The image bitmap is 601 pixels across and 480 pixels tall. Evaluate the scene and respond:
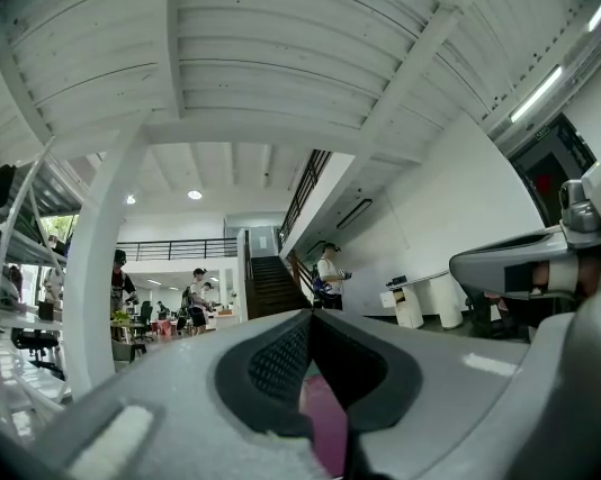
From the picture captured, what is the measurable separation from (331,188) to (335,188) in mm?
76

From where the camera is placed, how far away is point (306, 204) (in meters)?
3.51

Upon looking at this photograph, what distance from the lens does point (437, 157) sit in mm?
1905

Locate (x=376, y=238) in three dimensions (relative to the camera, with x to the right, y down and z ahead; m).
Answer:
(1.546, -0.010, 3.269)

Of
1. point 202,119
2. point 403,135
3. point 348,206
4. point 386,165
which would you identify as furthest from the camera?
point 348,206

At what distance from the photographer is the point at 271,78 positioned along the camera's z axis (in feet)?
3.57

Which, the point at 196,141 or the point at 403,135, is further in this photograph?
the point at 403,135

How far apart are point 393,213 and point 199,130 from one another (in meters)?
3.11

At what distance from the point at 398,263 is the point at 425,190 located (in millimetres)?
1346

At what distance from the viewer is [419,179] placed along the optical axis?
89.10 inches

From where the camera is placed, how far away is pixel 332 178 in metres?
2.46

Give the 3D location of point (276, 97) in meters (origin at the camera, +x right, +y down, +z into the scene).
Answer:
(-0.240, -1.331, 1.270)

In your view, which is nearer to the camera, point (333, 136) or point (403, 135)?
point (333, 136)

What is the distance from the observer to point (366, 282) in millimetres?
3618

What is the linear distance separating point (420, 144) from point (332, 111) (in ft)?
5.19

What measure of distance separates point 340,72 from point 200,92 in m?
1.27

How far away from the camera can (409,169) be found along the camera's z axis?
2.40 meters

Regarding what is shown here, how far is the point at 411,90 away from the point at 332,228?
345.6 centimetres

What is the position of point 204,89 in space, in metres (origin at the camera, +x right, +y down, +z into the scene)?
(-0.867, -1.304, 1.050)

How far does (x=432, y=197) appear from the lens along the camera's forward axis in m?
2.09

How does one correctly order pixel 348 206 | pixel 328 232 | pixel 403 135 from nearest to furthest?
pixel 403 135 → pixel 348 206 → pixel 328 232

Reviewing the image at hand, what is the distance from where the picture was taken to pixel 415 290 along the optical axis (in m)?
2.42
